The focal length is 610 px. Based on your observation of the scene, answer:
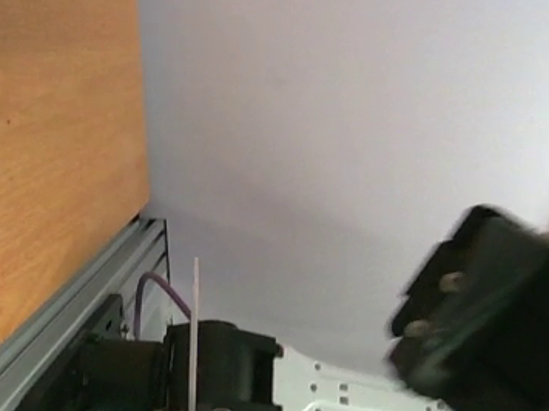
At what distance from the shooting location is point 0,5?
13.74 inches

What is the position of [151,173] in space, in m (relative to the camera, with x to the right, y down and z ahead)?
(-0.151, -0.039, 0.727)

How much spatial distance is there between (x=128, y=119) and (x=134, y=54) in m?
0.076

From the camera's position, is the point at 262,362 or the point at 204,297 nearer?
the point at 262,362

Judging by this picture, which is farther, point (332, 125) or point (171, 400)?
point (332, 125)

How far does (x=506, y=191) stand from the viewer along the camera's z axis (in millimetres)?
715

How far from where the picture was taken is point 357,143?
711mm

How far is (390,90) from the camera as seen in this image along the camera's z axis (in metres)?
0.693

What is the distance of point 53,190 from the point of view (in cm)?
42.4

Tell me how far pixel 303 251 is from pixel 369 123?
0.562ft

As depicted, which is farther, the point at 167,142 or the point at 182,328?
the point at 167,142

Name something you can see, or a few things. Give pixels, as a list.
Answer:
- card (195, 325)

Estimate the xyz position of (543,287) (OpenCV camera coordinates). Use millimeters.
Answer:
(86, 27, 208)

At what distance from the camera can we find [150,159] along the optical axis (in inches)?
28.42

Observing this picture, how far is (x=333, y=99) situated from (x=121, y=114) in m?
0.245

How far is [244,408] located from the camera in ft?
1.354

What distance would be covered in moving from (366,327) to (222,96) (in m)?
0.339

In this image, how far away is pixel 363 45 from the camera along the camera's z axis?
2.238 feet
